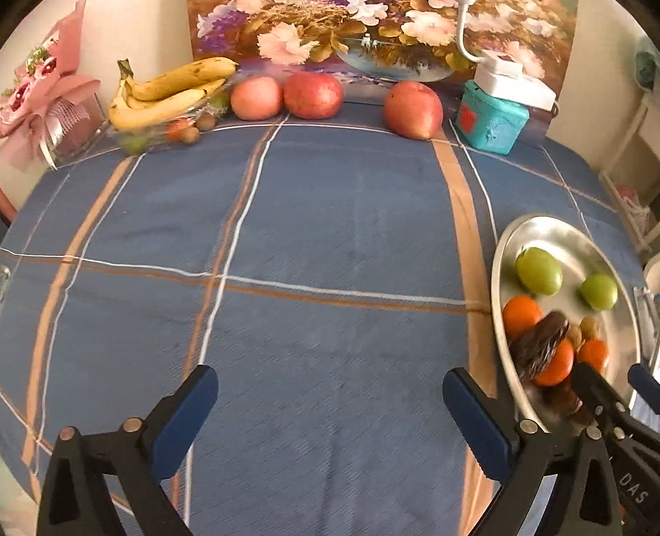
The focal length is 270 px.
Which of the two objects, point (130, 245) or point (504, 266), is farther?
point (130, 245)

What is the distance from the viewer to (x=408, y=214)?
23.0cm

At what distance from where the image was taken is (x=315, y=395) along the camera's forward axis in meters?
0.160

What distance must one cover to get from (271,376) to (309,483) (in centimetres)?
7.7

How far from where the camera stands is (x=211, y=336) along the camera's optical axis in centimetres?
17.7

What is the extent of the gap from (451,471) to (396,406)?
65 mm

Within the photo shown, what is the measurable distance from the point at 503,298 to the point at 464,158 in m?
0.185

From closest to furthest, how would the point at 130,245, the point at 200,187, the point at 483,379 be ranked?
1. the point at 483,379
2. the point at 130,245
3. the point at 200,187

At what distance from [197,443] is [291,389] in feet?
0.256

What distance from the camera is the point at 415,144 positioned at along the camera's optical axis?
0.290 metres

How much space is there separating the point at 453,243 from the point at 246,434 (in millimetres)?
218

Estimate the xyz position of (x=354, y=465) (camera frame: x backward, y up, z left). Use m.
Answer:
(-0.136, -0.122, -0.016)

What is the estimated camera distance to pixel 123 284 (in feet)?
0.642

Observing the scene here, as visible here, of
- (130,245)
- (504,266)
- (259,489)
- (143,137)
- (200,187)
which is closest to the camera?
(259,489)

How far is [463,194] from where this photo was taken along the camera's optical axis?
0.242 m

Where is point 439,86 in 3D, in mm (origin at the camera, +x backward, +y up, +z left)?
(-308, 269, -159)

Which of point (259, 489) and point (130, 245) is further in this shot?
point (130, 245)

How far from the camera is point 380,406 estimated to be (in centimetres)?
15.6

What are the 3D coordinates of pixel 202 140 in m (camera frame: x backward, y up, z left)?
(-0.298, 0.169, 0.165)

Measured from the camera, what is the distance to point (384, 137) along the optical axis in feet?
0.962

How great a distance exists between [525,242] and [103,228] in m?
0.448

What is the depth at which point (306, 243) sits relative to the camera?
0.217m

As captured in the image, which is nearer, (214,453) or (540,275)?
(214,453)
